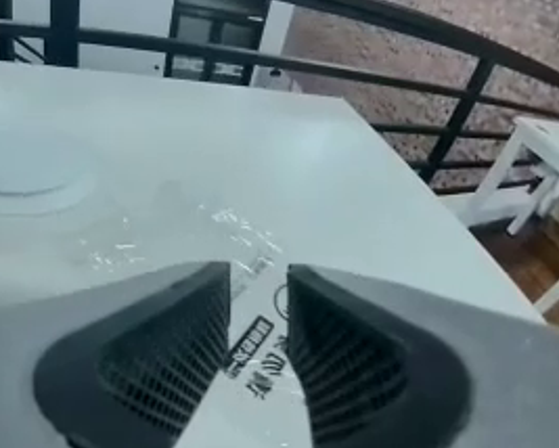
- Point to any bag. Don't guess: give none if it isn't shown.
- 151,216
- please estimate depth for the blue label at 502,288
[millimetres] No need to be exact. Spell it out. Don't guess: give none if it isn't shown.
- none
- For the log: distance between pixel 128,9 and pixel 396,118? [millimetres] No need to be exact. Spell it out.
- Four thousand six hundred fifty-one millimetres.
